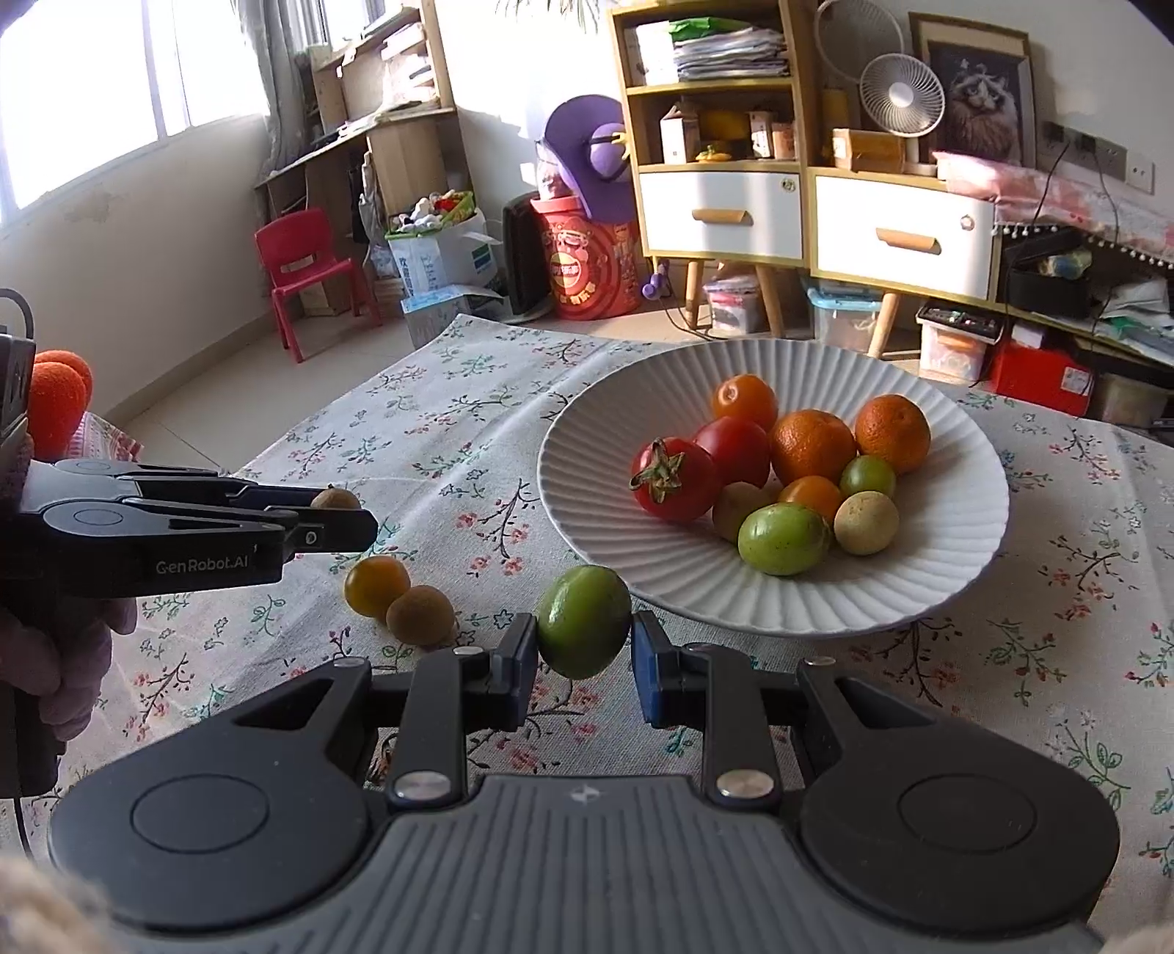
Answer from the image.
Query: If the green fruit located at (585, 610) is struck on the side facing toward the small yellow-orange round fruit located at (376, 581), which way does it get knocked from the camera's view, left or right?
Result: Right.
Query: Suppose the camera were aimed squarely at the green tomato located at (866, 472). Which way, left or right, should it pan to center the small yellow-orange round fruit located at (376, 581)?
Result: Left.
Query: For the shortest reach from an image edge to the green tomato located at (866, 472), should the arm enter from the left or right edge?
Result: Right.
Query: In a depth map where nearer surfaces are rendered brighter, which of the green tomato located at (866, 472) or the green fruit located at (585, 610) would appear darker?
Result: The green tomato.
